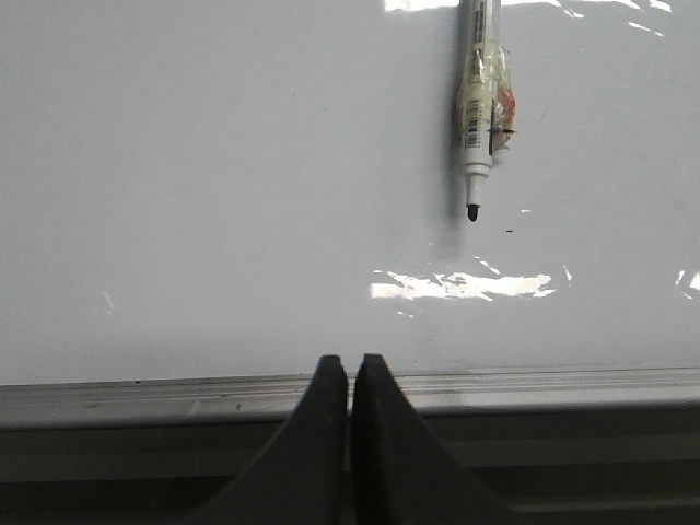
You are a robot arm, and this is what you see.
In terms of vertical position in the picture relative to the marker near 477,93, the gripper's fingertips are further down.
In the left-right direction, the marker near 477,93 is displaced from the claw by 0.06 m right.
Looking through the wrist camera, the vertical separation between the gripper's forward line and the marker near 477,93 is 0.05 m up.
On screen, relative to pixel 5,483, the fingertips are higher.
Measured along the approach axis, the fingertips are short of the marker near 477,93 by 0.16 m.
